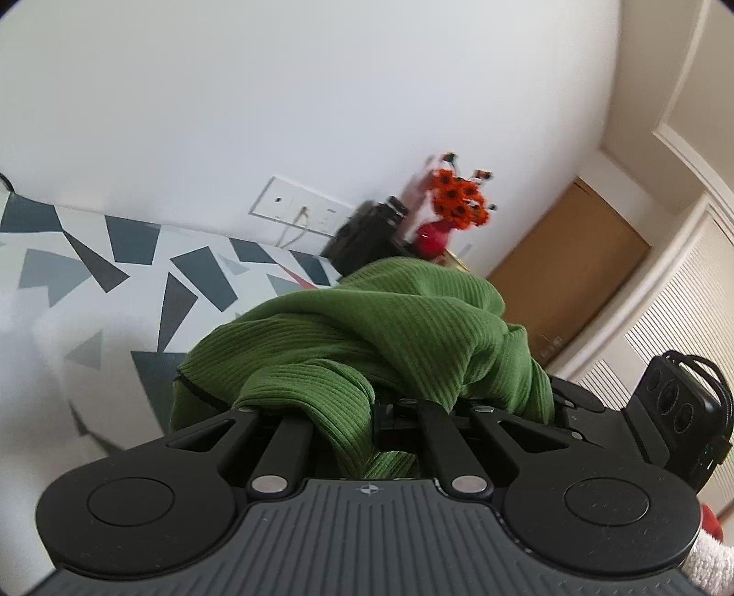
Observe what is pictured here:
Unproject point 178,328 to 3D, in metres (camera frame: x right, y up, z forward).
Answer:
(-0.235, -0.032, 0.376)

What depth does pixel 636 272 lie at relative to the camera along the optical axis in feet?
6.031

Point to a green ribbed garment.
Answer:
(367, 329)

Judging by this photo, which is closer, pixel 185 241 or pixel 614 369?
pixel 185 241

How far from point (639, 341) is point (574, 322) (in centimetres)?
63.6

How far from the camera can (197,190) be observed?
50.4 centimetres

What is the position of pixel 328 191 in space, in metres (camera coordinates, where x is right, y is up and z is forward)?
(-0.090, 0.246, 0.732)

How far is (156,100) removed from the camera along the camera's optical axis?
13.38 inches

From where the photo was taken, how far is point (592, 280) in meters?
2.034

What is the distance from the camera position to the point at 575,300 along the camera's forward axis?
2083 mm

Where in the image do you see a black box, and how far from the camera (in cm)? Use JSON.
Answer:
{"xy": [367, 233], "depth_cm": 83.6}

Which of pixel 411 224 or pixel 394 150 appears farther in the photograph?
pixel 411 224

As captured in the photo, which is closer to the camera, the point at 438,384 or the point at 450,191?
the point at 438,384

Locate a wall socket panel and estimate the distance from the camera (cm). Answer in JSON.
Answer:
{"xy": [298, 210], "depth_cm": 71.1}

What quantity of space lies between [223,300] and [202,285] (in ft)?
0.126

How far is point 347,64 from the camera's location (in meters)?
0.501

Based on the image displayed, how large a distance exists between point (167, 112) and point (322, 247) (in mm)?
539

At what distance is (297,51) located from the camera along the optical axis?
0.425 metres

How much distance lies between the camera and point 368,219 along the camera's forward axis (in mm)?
831

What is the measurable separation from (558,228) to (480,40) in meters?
1.933
